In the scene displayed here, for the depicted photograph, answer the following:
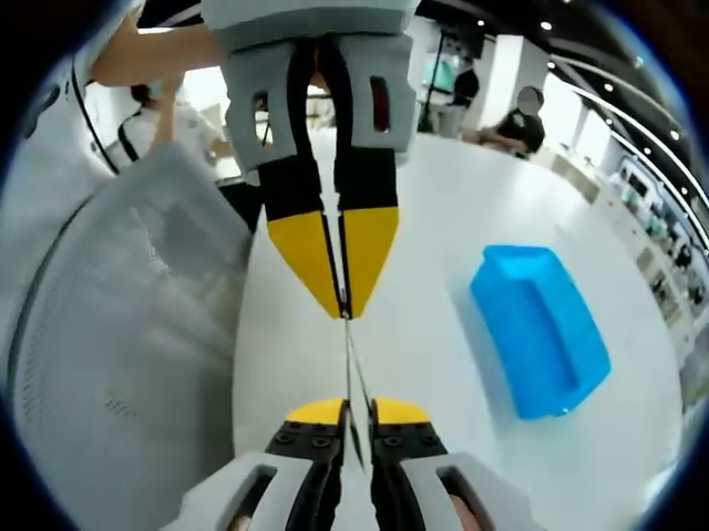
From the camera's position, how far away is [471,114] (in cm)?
311.1

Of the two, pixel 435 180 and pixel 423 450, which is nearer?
pixel 423 450

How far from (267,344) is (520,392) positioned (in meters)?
0.224

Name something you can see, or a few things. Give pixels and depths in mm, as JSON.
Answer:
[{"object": "blue rectangular container", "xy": [542, 332], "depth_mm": 204}]

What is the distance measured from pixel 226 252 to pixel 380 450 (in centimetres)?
24.8

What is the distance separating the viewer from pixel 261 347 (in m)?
0.180

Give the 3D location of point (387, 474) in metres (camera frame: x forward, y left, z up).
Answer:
(0.050, -0.009, -0.056)

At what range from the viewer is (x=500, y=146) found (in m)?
1.517

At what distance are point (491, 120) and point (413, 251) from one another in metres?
4.221

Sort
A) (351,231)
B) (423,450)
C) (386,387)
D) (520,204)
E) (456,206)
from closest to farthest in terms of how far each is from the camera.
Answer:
(423,450) < (351,231) < (386,387) < (456,206) < (520,204)

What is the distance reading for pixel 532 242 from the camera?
0.312 m

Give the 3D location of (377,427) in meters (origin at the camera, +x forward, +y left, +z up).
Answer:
(0.076, -0.007, -0.055)

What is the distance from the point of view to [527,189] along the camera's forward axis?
46.0cm

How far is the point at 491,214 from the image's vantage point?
0.345m

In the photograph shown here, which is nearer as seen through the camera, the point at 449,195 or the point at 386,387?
the point at 386,387

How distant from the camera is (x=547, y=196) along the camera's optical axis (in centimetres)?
46.7

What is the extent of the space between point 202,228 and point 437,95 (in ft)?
7.870

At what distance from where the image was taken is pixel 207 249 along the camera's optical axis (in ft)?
0.688
